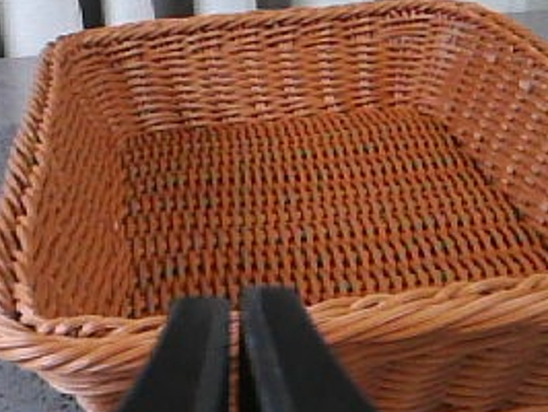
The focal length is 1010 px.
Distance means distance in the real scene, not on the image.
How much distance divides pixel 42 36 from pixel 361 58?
28.0cm

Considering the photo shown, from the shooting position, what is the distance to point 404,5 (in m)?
0.556

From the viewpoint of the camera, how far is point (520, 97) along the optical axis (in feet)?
1.503

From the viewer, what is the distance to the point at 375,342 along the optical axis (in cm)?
25.6

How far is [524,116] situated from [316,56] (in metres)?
0.145

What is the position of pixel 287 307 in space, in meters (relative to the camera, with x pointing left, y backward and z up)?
(-0.001, -0.107, -0.011)

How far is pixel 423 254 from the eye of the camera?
0.413 m

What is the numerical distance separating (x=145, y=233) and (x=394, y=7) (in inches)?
8.36

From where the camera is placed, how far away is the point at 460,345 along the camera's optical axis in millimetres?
269

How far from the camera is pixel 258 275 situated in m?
0.403

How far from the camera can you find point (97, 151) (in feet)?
1.557

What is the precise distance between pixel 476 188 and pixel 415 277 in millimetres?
85

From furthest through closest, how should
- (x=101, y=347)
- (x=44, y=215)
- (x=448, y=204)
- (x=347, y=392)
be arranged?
(x=448, y=204) > (x=44, y=215) > (x=101, y=347) > (x=347, y=392)

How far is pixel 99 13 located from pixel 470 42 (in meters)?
0.335

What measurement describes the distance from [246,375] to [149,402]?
0.017 meters

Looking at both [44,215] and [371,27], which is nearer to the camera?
[44,215]

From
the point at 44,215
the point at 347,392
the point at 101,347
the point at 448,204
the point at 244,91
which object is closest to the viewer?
the point at 347,392

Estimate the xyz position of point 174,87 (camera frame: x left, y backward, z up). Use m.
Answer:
(0.055, -0.550, 0.065)

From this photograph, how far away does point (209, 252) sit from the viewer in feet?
1.371

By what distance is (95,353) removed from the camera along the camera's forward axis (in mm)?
246

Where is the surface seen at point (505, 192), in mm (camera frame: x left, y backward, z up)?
(-103, -453, 6)
